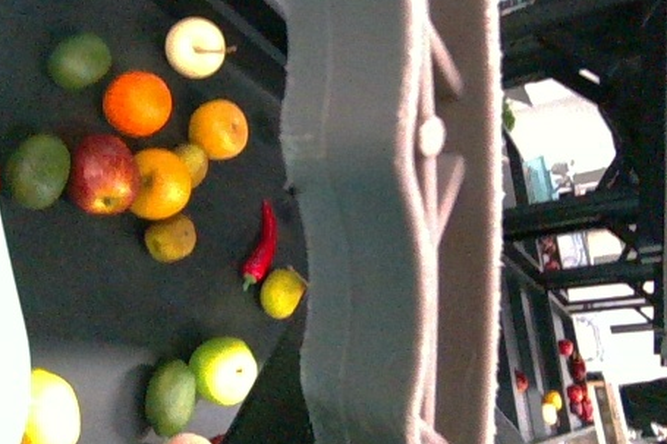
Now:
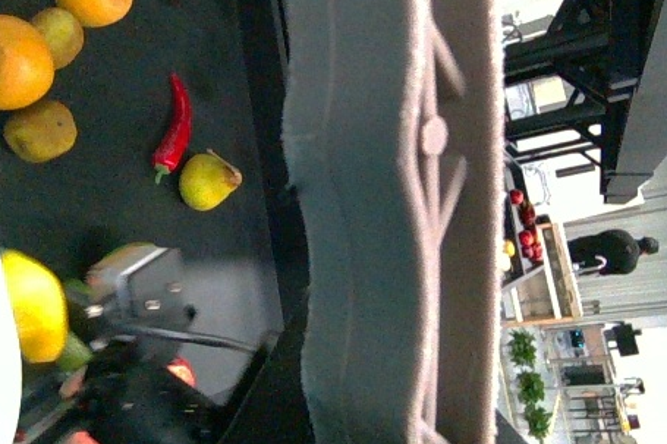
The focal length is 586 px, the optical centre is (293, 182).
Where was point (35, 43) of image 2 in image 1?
[181, 170]
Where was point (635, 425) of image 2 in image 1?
moved
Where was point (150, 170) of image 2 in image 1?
[240, 278]
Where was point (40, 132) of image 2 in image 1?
[171, 238]
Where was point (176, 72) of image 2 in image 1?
[268, 199]
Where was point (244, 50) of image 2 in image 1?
hidden
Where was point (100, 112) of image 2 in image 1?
[210, 226]
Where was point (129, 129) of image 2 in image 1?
[229, 243]
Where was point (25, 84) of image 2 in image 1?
[169, 200]
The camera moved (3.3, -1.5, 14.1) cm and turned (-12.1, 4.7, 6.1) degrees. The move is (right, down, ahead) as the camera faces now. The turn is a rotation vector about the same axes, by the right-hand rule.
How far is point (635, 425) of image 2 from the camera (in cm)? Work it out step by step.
Match in image 1: it moved, so can't triangulate
Depth ~ 6.9 cm
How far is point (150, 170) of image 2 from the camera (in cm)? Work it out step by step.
Match in image 1: (240, 278)
Lens distortion: small
Corrected for the turn = (240, 278) rotated by (12.1, -4.7, -6.1) degrees = (196, 162)
Shift in x = 196 - 150 = 46 px
Pixels from centre = 196 - 293 = -97 px
Depth = (focal length * move right - pixels from centre * move ahead) / shift = (586 * 3.3 - (-97) * 14.1) / 46 = (1933.8 - (-1367.7)) / 46 = 3301.5 / 46 = 71.8 cm
